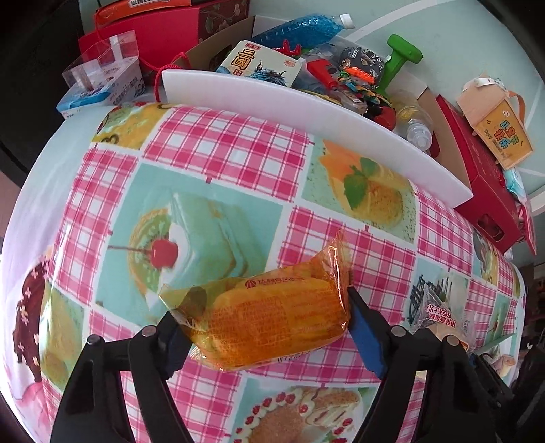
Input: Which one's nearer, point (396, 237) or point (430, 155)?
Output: Point (396, 237) sits closer.
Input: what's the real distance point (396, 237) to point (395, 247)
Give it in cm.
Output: I get 0.9 cm.
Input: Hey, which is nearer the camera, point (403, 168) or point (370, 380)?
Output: Should be point (370, 380).
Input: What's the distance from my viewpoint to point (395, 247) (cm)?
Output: It's about 15.8 cm away.
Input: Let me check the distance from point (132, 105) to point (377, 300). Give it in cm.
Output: It comes to 29.0 cm.
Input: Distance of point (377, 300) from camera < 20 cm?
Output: yes
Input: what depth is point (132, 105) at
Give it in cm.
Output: 14.5 cm.
